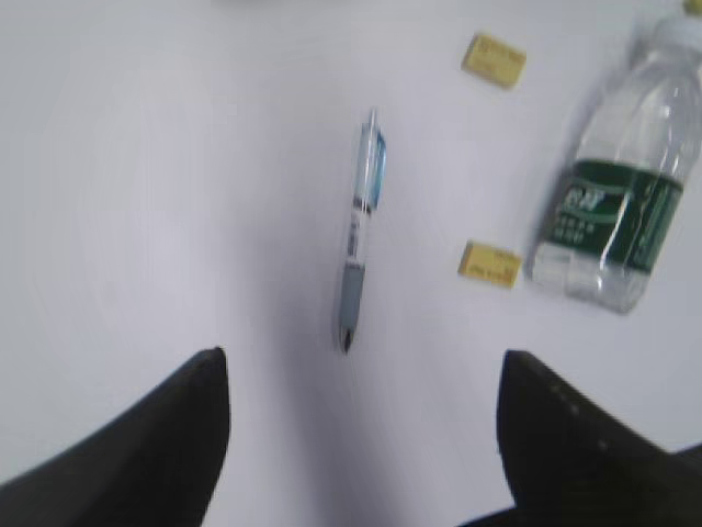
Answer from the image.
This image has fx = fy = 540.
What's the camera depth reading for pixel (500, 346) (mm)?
344
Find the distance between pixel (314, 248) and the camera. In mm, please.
316
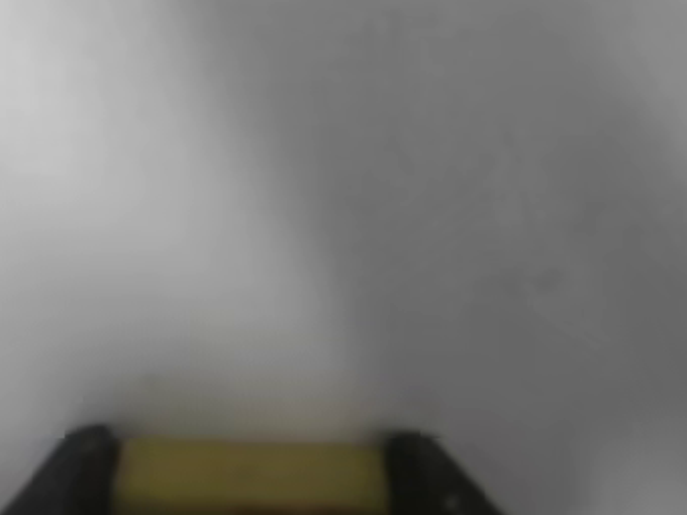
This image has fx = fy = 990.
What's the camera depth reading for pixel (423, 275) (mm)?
115
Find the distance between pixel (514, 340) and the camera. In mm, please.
119
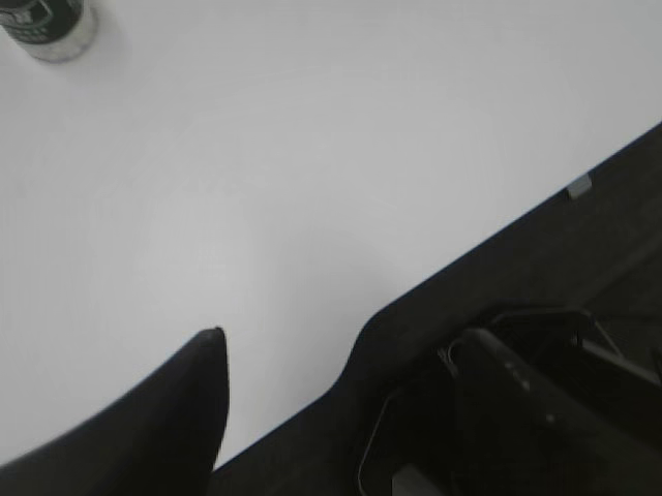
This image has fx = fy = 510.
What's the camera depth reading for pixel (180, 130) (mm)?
373
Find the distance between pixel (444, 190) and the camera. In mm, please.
368
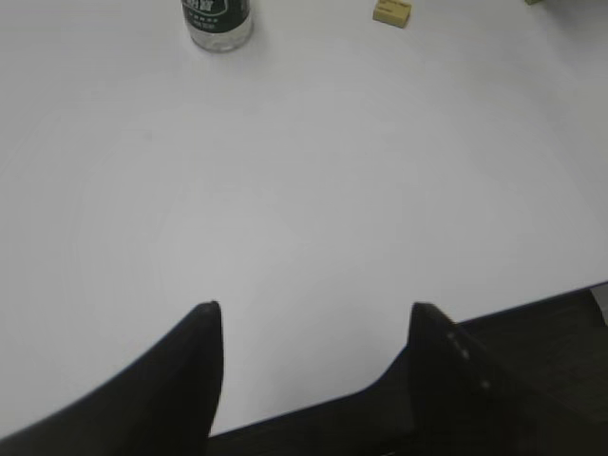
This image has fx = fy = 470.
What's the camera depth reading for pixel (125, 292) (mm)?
327
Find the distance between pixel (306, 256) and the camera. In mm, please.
342
